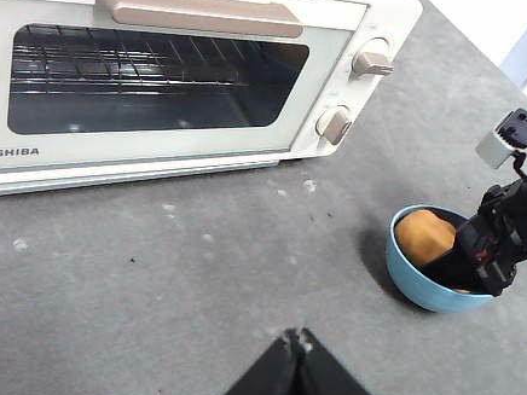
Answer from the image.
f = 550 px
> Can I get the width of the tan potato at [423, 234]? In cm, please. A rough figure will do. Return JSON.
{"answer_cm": 5}
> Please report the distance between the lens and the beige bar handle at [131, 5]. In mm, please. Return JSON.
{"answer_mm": 308}
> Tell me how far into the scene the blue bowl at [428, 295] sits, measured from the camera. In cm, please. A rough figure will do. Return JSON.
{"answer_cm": 49}
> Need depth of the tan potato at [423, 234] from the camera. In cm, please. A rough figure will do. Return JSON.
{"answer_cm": 51}
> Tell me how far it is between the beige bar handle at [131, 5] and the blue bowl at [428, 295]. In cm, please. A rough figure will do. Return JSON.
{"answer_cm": 33}
